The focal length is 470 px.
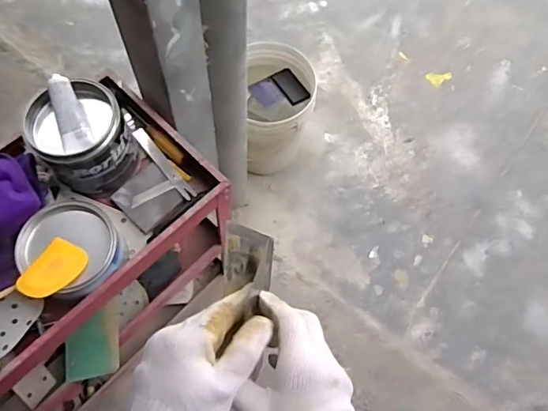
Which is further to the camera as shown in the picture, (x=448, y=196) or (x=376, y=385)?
(x=448, y=196)

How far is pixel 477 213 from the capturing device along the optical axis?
164.2 cm

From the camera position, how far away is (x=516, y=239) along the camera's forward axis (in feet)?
5.262

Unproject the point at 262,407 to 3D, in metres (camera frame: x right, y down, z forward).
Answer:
(-0.009, 0.159, 0.374)

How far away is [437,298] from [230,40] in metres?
1.067

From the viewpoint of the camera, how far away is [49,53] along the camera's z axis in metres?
1.850

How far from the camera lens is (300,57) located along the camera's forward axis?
58.17 inches

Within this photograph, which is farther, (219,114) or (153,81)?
(219,114)

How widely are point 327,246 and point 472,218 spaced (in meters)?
0.519

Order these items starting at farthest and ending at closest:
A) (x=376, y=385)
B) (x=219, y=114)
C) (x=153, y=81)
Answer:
(x=376, y=385), (x=219, y=114), (x=153, y=81)

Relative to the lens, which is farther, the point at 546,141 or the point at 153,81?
the point at 546,141

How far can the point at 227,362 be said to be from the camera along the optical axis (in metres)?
0.361

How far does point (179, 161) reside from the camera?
2.939 ft

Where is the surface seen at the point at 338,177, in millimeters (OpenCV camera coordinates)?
(232, -101, 1707)

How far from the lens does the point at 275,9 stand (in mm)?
1954

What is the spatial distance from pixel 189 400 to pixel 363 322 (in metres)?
1.193

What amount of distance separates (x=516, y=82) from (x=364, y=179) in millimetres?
758

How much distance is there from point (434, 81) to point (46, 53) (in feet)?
4.991

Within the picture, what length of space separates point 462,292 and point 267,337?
1323mm

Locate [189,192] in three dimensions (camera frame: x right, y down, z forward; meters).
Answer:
(-0.156, -0.024, 0.880)

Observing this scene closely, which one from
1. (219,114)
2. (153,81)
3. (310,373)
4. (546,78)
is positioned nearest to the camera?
(310,373)

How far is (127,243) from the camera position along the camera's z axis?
85.3 centimetres

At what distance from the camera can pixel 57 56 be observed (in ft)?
6.030
